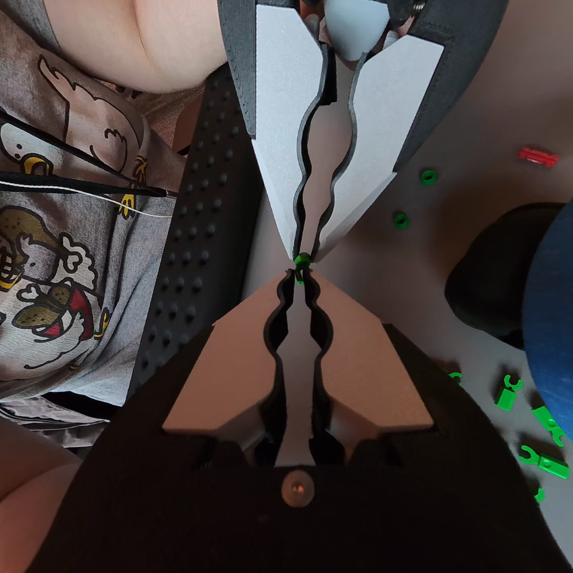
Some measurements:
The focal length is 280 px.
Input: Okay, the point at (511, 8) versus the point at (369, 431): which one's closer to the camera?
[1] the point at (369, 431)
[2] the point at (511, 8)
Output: 1
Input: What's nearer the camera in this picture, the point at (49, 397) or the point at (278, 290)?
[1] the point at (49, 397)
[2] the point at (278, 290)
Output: 2
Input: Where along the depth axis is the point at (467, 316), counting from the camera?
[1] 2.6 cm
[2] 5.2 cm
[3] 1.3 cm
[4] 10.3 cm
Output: 4
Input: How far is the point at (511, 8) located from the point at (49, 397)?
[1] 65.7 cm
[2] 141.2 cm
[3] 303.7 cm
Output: 1
